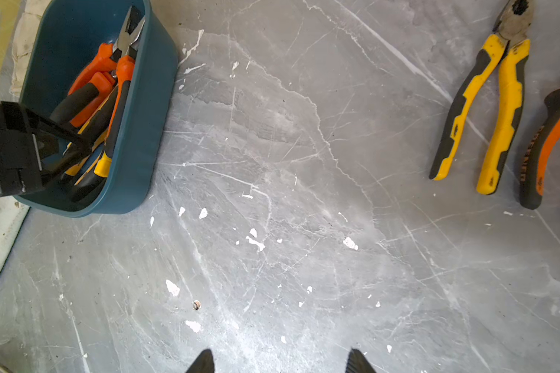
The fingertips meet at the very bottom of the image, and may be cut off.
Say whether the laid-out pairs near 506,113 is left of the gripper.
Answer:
no
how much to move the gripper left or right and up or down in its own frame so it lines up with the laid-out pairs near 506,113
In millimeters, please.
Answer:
Move the gripper 194 mm right and 70 mm up.
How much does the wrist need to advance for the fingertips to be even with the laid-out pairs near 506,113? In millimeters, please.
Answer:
Around 167 mm forward.
